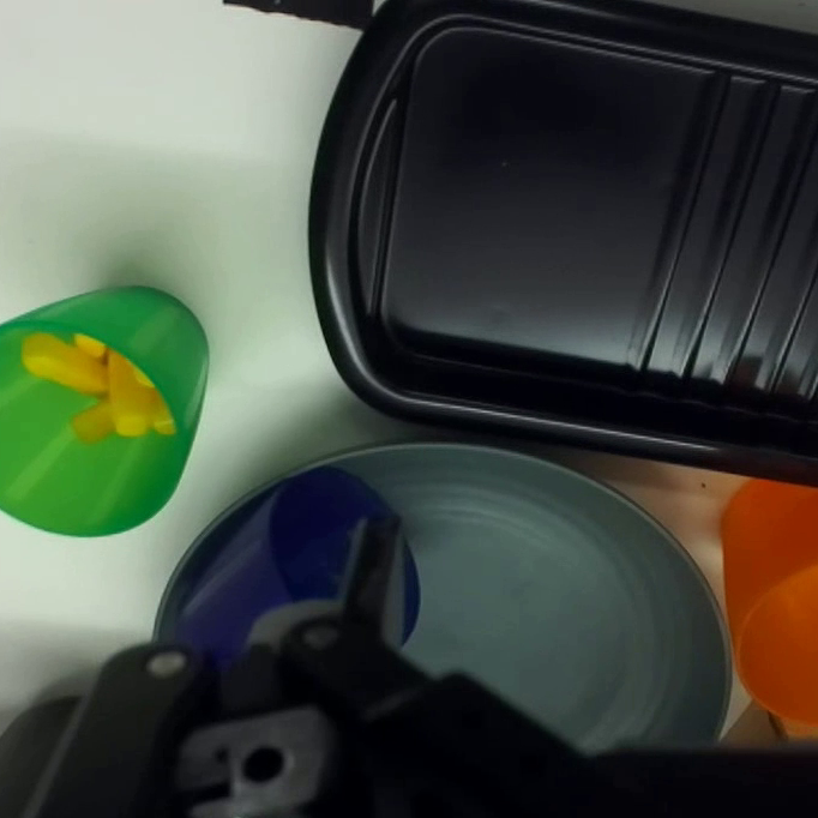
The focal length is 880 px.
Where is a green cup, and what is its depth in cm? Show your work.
Position in the image: (80, 487)
Opposite edges: (49, 305), (118, 532)
Size in the image = √((118 - 49)² + (532 - 305)²) = 237 px
True size ≈ 8.0 cm
Depth = focal length × true size / size in the image = 880 × 8.0 / 237 = 29.7 cm
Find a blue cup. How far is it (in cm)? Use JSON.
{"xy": [272, 567], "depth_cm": 30.8}
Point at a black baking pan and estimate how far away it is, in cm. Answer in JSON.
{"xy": [693, 229], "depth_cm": 32.2}
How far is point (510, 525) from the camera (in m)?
0.381
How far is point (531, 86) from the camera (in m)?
0.301
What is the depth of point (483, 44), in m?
0.294
